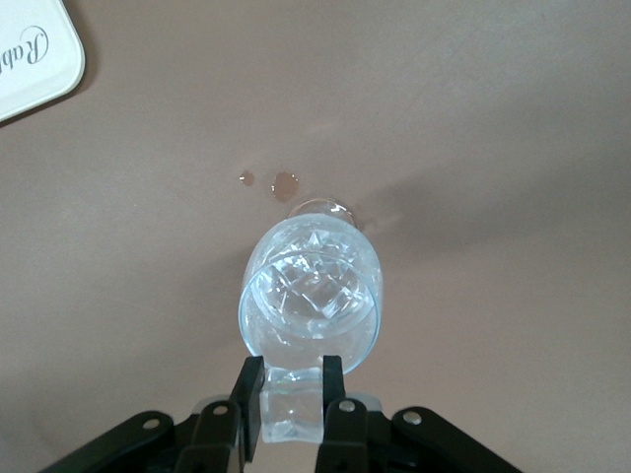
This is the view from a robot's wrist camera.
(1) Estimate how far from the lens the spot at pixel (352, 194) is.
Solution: About 34.8 cm.
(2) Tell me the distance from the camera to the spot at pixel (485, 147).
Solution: About 33.5 cm.
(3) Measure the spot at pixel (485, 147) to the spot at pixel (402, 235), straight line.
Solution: About 10.6 cm.
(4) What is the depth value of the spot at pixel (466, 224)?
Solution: About 34.9 cm.
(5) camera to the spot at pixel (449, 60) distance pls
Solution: About 32.2 cm.
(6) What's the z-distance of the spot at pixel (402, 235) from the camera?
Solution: About 35.4 cm.
